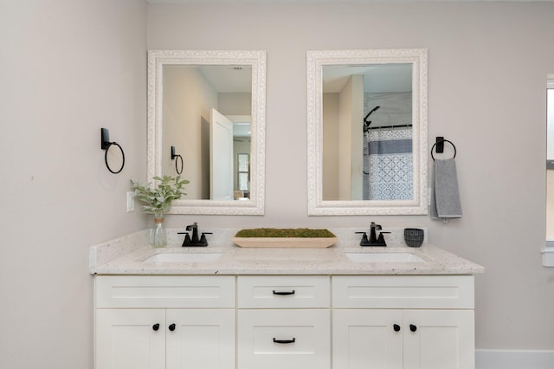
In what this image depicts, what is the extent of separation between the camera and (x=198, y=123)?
2.04 meters

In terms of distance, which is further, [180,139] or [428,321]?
[180,139]

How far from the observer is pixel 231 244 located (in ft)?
6.63

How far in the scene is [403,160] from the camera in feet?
6.61

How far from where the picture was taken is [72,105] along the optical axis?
1.33m

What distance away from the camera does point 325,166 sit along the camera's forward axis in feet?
6.62

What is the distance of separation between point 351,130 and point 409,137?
0.38 meters

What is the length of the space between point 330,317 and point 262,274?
38cm

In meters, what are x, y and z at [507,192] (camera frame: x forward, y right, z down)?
(1.99, 1.52, 0.05)

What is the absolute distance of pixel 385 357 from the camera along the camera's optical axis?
1439mm

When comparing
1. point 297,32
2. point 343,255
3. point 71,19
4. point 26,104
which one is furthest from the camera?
point 297,32

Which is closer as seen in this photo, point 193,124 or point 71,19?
point 71,19

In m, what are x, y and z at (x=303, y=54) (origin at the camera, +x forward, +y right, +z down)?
(2.02, 0.18, -0.87)

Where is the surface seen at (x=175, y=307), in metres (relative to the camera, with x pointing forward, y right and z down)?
(1.45, -0.49, 0.59)

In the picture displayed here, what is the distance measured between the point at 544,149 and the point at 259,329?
6.97ft

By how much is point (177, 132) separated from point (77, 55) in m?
0.77

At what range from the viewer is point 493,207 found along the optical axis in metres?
2.00

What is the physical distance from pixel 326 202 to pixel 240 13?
1.40m

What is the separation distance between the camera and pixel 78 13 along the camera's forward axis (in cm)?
136

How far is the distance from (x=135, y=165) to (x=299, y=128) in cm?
108

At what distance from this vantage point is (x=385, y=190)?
6.62 ft

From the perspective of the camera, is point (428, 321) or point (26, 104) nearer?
point (26, 104)

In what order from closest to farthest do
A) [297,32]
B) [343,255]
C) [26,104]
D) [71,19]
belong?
[26,104]
[71,19]
[343,255]
[297,32]
